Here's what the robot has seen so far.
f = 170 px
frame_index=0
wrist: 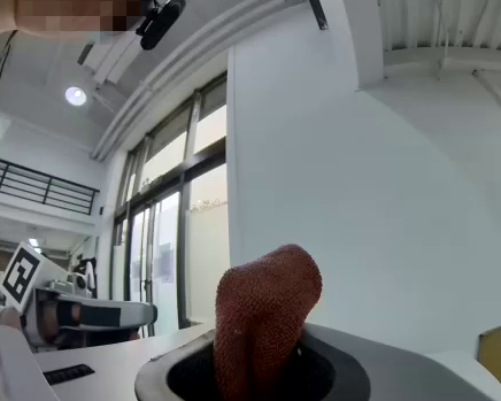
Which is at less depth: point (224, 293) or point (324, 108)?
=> point (224, 293)
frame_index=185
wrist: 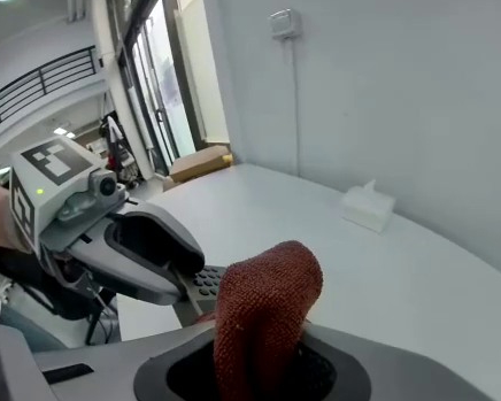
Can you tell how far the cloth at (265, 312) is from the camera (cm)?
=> 5.5
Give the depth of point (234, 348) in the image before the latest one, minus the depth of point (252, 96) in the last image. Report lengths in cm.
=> -60.5
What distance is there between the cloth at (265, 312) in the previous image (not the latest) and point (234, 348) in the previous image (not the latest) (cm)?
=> 2.1
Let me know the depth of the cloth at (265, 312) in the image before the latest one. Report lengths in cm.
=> 5.6
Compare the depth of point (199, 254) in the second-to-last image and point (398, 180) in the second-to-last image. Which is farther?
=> point (199, 254) in the second-to-last image
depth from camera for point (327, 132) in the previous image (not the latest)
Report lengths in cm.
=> 107.9
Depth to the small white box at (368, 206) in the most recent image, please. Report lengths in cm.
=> 31.0
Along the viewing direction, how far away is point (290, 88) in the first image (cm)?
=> 140.4
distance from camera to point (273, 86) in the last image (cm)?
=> 57.4
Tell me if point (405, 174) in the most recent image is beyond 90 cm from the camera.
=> nope
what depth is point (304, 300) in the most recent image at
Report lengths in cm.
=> 6.2
